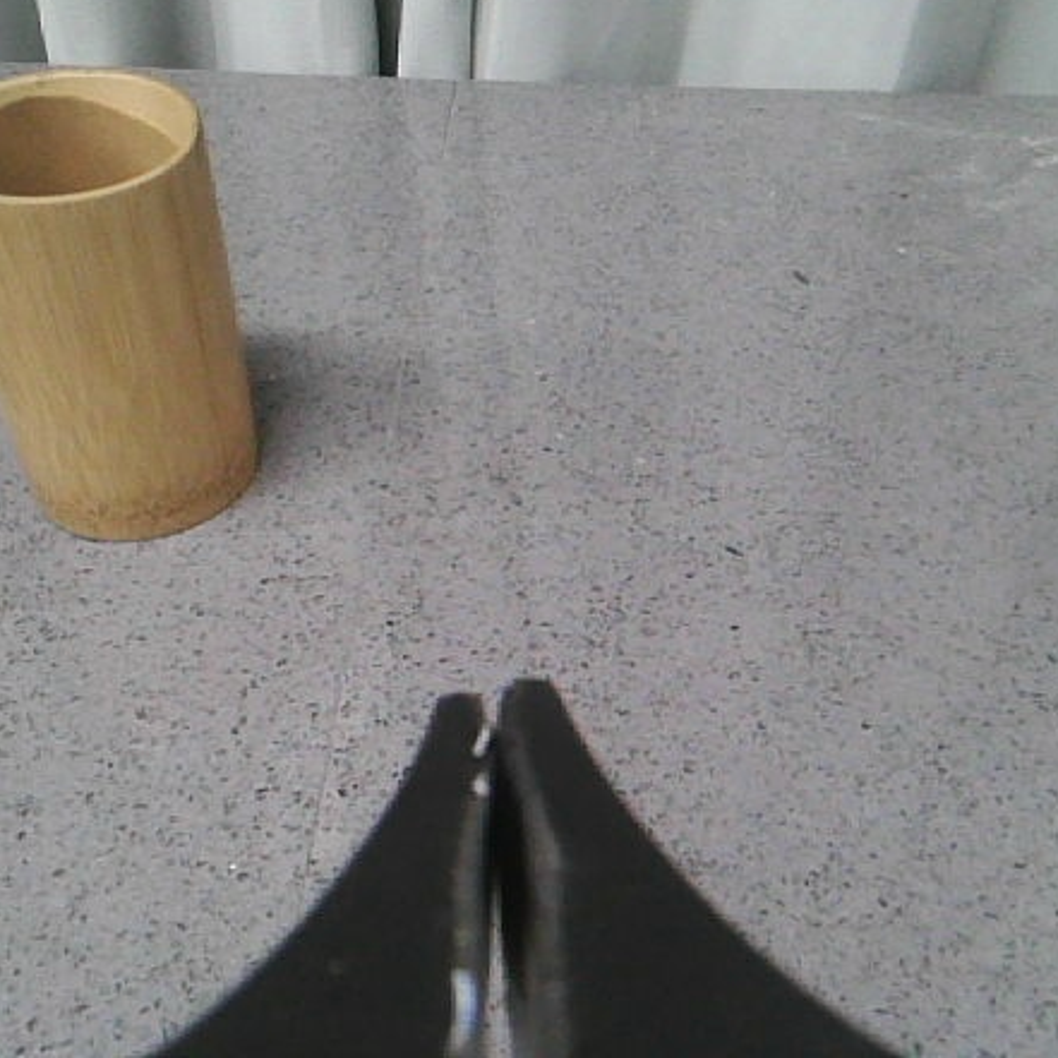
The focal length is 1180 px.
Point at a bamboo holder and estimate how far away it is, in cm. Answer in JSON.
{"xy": [82, 205], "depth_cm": 30.5}
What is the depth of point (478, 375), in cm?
46.2
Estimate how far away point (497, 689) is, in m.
0.349
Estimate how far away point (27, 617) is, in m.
0.367
